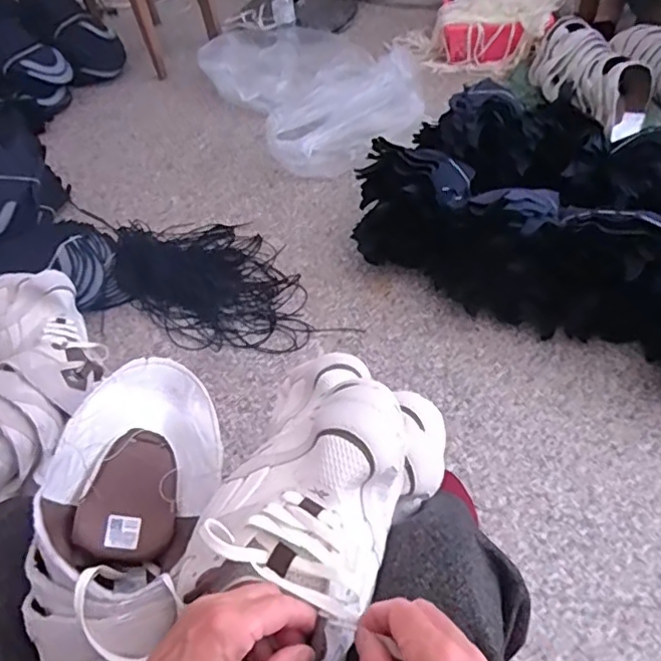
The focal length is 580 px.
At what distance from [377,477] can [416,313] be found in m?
0.764

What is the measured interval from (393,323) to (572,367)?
1.106 feet

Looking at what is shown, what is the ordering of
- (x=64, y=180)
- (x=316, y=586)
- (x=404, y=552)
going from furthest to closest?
(x=64, y=180) → (x=404, y=552) → (x=316, y=586)

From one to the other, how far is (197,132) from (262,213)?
412 millimetres

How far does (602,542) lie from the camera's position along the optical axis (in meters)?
0.873

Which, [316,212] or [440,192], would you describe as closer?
[440,192]

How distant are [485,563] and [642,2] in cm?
173.8

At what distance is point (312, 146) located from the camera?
1.389 m

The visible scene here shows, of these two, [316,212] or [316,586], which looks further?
[316,212]

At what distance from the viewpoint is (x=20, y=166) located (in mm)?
1342

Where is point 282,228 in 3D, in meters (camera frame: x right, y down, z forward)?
(-0.109, -0.232, 1.327)

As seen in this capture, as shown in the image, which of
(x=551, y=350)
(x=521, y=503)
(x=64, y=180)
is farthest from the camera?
(x=64, y=180)

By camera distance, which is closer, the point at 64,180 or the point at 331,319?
the point at 331,319

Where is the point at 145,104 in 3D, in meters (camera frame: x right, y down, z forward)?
(-0.535, -0.651, 1.682)

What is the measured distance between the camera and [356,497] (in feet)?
1.388

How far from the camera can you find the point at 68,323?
0.944 meters

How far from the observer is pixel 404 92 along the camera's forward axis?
4.992 feet

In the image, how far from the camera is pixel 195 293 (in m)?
1.221

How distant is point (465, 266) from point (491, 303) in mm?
85

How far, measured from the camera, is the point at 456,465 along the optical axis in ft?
3.162

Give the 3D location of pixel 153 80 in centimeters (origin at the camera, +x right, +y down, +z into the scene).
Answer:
(-52.3, -73.7, 172.1)

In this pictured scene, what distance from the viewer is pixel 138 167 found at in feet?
4.985

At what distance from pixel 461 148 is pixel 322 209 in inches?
13.33
